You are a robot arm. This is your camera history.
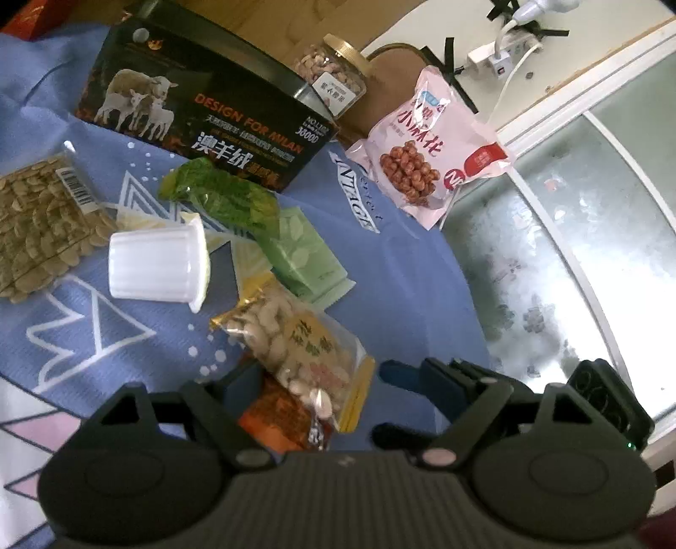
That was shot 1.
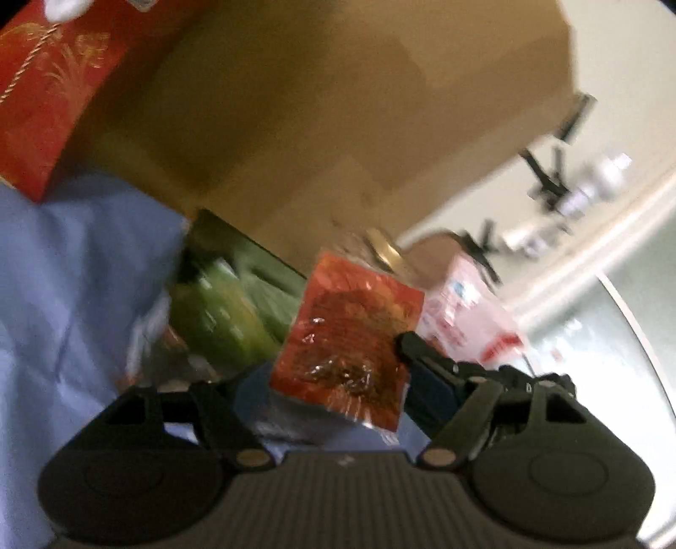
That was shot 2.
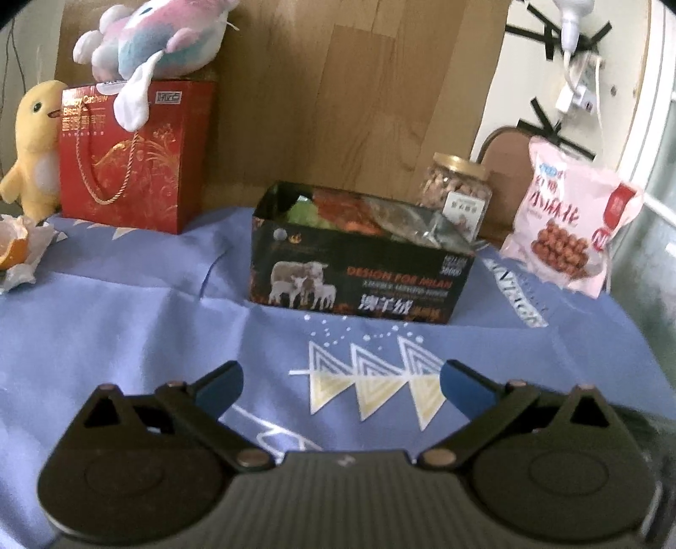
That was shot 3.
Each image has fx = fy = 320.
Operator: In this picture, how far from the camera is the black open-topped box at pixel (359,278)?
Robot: approx. 10.6 in
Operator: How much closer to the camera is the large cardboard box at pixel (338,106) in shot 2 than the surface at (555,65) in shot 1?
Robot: 6.8 in
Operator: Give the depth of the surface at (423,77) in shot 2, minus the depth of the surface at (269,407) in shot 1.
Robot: 5.5 in
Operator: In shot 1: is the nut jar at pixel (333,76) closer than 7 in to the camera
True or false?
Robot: false
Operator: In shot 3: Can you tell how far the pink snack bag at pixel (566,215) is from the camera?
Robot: approx. 16.2 in
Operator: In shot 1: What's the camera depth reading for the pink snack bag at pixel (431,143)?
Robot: approx. 18.4 in
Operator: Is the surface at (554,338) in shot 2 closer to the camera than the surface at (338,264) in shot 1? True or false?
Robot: false
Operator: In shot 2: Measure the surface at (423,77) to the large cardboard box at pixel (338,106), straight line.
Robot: approx. 4.0 in
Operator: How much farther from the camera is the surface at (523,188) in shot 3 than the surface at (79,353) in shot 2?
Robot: 13.2 in
